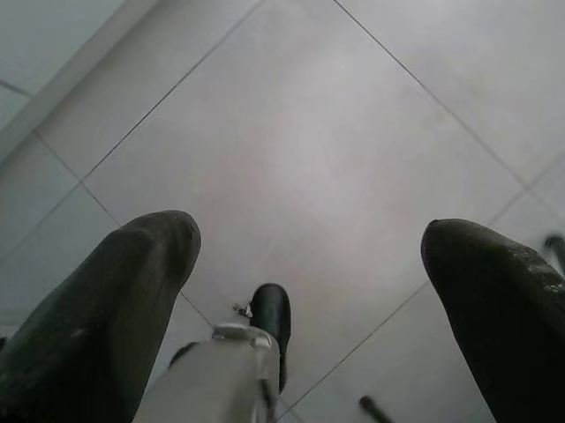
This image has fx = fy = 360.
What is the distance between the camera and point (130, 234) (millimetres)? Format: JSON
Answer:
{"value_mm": 75}
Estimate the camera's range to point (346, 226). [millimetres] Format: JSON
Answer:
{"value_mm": 646}
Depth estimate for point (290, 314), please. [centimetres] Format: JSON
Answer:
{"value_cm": 64.9}
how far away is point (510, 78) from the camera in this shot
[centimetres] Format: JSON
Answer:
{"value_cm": 63.9}
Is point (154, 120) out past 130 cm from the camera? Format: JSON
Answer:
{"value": false}
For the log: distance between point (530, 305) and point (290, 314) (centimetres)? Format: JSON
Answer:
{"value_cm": 61.5}
